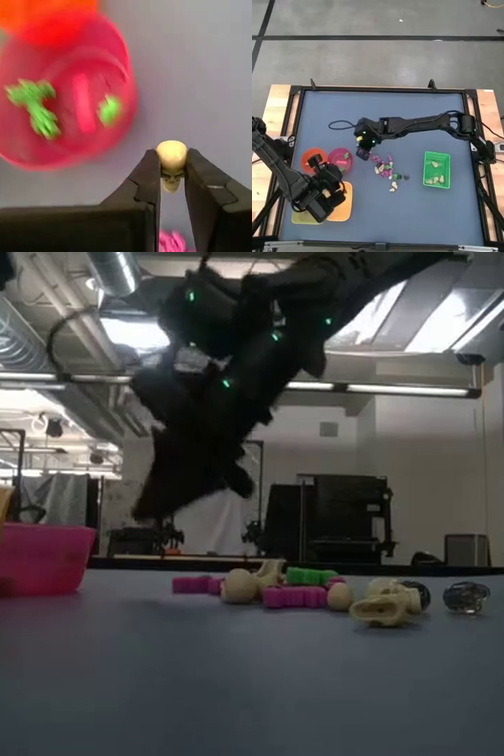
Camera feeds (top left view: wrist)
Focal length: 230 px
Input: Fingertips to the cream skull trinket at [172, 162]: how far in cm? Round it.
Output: 1 cm
